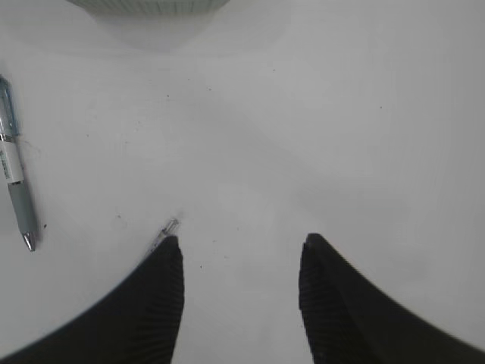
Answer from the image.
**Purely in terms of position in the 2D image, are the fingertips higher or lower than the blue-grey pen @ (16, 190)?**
Lower.

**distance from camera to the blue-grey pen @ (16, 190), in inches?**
~11.2 inches.

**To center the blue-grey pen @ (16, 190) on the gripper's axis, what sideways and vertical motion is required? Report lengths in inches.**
Left 6.6 inches, down 2.4 inches.

